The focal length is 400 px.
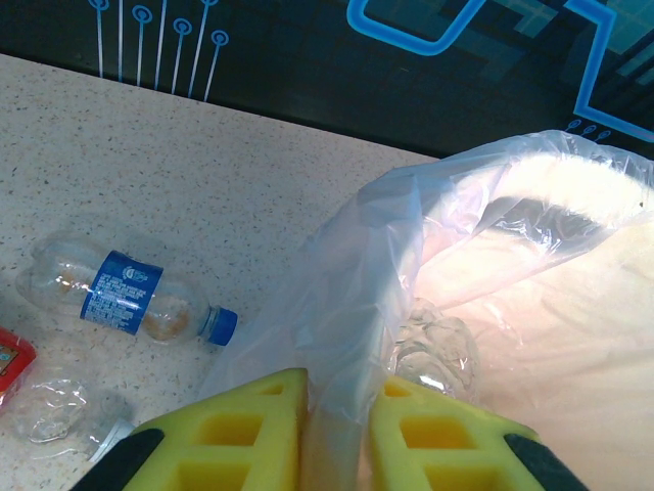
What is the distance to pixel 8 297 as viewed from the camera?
30.6 centimetres

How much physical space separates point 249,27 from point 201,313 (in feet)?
0.940

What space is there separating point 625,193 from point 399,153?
0.430 metres

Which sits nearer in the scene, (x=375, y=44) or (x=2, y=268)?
(x=2, y=268)

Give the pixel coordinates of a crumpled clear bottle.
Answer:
[434, 349]

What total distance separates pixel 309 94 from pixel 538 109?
12.87 inches

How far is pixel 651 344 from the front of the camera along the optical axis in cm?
22.1

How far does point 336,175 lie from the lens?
0.510 meters

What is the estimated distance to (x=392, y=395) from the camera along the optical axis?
77 mm

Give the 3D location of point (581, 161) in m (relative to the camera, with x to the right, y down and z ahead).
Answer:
(0.099, -0.033, 0.154)

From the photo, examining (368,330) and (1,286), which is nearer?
(368,330)

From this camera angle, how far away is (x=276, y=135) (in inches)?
19.50

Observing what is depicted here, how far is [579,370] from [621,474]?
0.060 meters

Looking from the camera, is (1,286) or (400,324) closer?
(400,324)

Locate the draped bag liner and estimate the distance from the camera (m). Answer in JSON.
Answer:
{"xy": [348, 266], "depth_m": 0.103}

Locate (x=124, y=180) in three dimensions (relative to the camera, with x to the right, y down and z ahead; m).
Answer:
(-0.198, -0.063, 0.386)

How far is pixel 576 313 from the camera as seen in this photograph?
23.6 centimetres

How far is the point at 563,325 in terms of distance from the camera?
0.800 feet

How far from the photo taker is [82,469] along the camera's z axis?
282 mm
